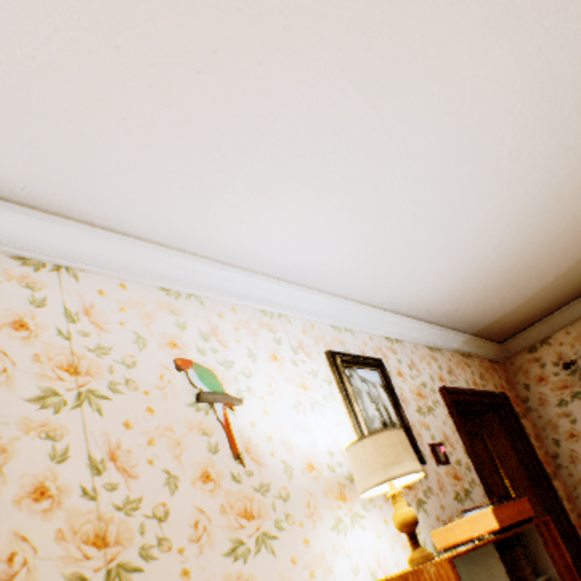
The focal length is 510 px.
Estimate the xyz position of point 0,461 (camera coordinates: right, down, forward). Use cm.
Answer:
(-113, 69, 203)

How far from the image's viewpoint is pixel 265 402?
323 cm

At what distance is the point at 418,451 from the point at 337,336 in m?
1.17

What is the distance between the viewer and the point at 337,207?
3.51 m

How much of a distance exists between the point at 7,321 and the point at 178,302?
103 cm

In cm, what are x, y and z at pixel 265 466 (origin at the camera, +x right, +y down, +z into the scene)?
(-14, 104, 290)

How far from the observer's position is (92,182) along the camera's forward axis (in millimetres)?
2778

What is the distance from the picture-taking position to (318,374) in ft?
12.5

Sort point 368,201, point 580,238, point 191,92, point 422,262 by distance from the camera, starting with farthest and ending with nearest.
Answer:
1. point 580,238
2. point 422,262
3. point 368,201
4. point 191,92

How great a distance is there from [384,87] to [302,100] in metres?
0.45

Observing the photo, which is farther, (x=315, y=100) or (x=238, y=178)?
(x=238, y=178)

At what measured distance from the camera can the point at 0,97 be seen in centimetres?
232

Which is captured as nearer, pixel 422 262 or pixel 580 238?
pixel 422 262

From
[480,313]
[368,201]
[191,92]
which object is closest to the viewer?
[191,92]

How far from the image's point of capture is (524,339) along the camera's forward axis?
6691mm

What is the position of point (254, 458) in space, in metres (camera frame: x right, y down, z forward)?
(-0.20, 0.98, 2.88)

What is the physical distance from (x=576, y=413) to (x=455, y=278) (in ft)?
9.48

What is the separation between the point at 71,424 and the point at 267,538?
1.15m

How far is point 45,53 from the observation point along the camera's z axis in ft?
7.33

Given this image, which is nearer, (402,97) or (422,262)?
(402,97)

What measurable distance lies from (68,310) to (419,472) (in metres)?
2.12

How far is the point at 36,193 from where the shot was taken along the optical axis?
8.98 ft

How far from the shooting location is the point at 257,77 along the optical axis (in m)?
2.58
